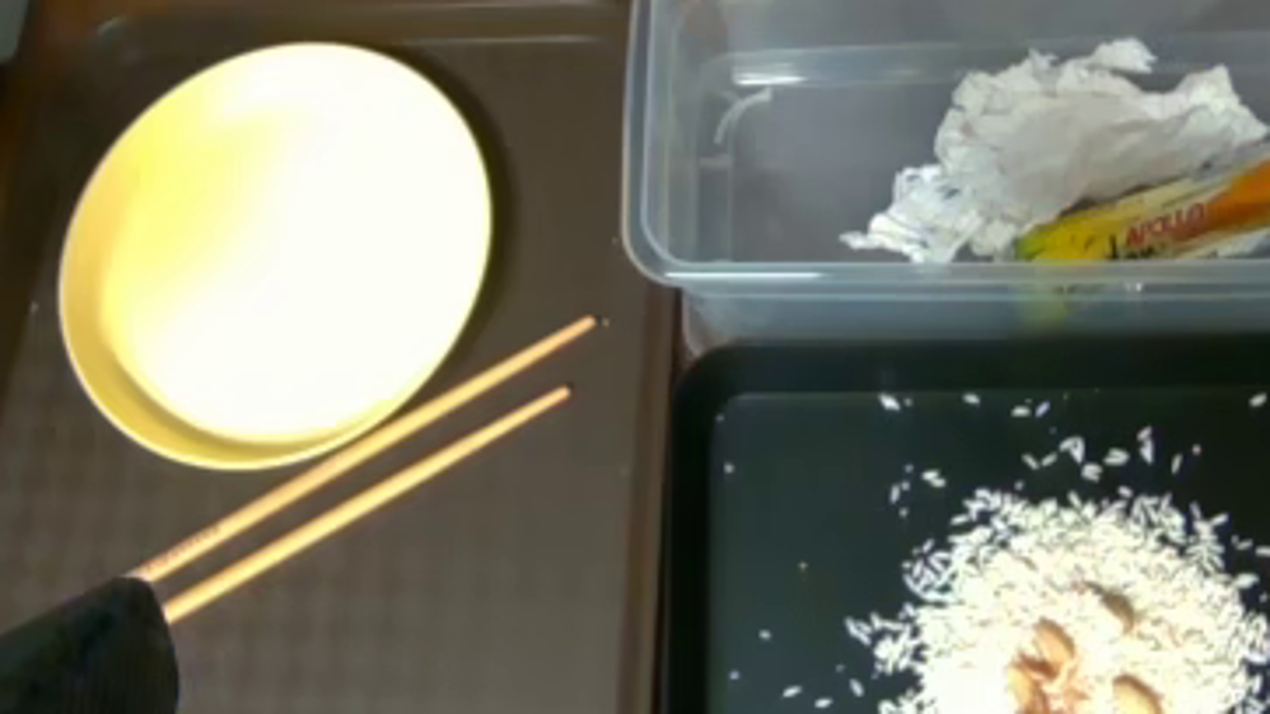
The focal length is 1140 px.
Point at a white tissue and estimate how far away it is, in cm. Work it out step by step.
Position in the image: (1058, 134)
Endpoints: (1005, 71), (1066, 209)
Apparent size = √((1066 − 1005)² + (209 − 71)²) = 151 px
Real size ≈ 6.0 cm
Distance = focal length × real size / apparent size = 1140 × 6.0 / 151 = 45.3 cm
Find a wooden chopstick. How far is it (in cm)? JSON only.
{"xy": [351, 512], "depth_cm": 44.2}
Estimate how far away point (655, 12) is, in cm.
38.7
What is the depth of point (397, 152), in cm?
49.2
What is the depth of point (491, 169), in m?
0.487
